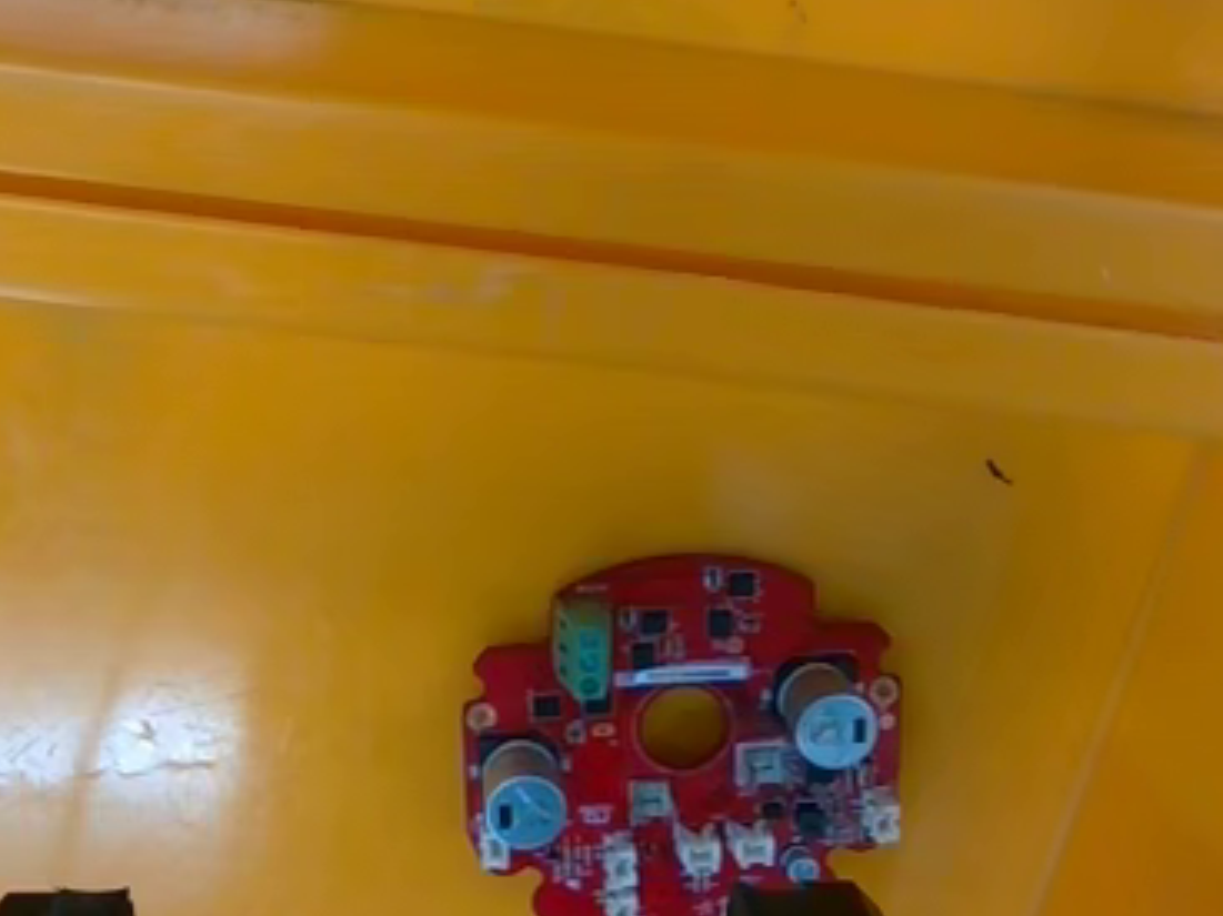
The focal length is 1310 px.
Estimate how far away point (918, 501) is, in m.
0.265
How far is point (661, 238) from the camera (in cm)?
17.9
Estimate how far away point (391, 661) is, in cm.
27.4
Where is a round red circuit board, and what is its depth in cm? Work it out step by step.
Position in the image: (654, 747)
Opposite edges: (464, 754), (898, 754)
Size in pixels = 898 − 464 = 434 px
Physical size ≈ 9.1 cm
Distance from the camera = focal length × physical size / size in pixels = 1310 × 9.1 / 434 = 27.5 cm
